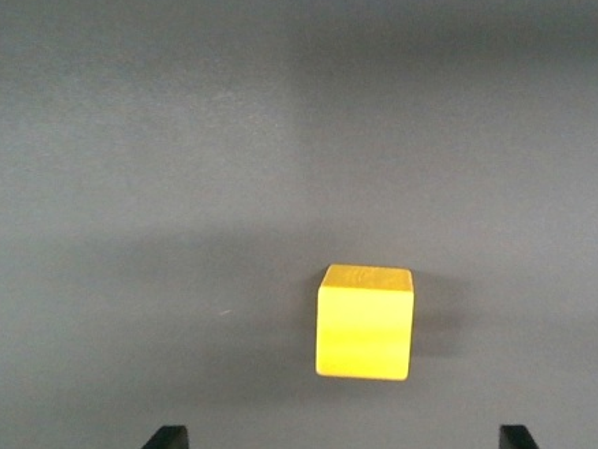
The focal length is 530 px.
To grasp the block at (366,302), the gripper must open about 5 cm.
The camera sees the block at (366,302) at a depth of 27 cm.
